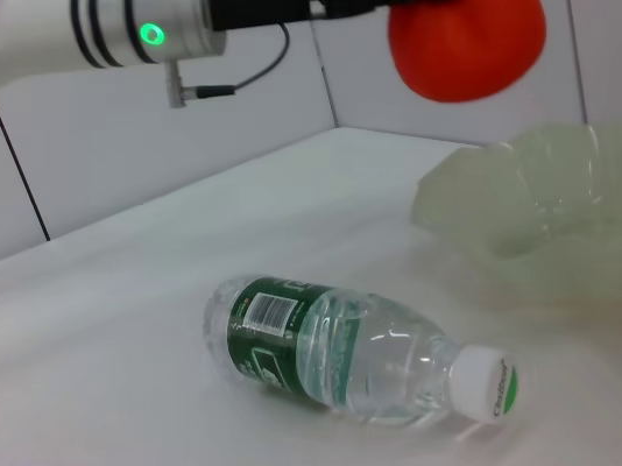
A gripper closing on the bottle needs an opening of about 0.061m.
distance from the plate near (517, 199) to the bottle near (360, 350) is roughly 0.230m
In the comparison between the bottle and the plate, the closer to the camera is the bottle.
